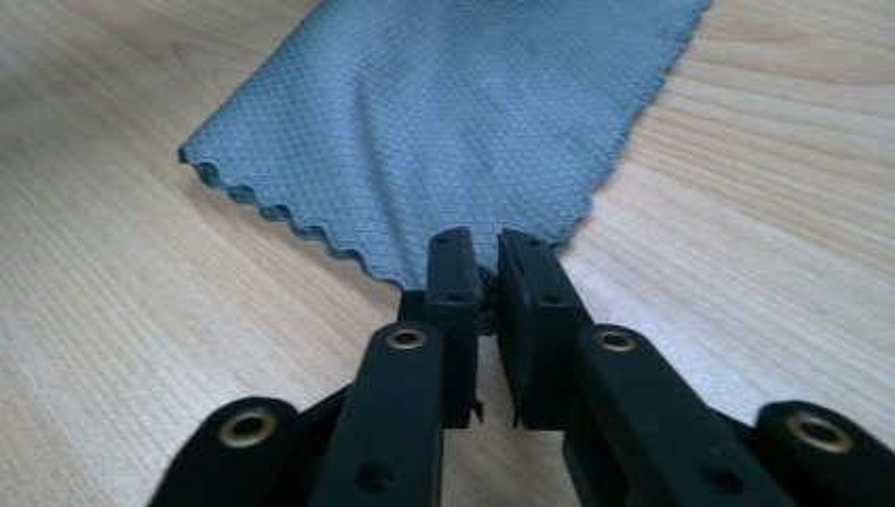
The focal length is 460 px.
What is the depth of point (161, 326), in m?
0.12
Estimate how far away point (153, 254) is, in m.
0.14
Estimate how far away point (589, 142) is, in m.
0.14
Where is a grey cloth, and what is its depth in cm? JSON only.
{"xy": [433, 115], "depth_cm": 13.4}
